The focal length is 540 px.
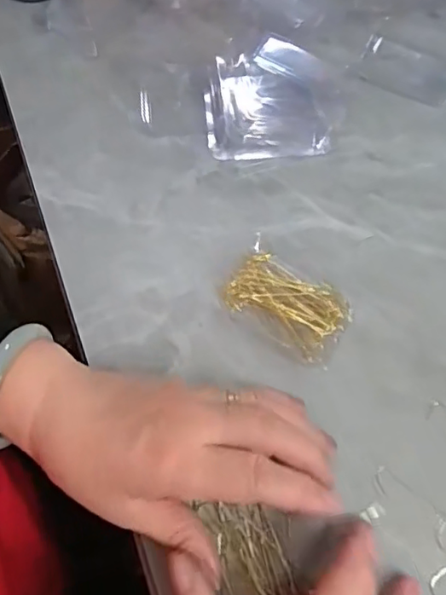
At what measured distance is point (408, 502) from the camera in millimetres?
334

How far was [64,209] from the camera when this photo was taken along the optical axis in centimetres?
37.7

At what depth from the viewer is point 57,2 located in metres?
0.44

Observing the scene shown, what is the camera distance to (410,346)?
0.36 m

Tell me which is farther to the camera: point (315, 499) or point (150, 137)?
point (150, 137)

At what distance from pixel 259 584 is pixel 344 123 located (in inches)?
11.72

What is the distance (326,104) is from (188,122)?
10.8 centimetres

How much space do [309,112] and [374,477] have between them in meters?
0.24

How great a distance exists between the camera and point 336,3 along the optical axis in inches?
17.26

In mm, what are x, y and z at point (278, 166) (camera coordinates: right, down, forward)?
(40, -100, 397)

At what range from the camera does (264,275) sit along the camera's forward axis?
361 millimetres

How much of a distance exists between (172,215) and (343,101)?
0.17 meters

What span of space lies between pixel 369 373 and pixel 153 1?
35.1 centimetres

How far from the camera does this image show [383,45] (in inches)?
17.33

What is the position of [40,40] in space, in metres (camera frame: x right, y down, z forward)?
(-0.163, -0.230, 0.432)

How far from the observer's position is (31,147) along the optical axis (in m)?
0.39

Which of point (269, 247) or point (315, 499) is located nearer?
point (315, 499)

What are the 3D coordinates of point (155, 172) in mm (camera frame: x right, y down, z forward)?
(-51, -95, 392)

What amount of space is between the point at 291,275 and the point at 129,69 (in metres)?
0.22

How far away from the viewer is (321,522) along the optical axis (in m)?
0.33
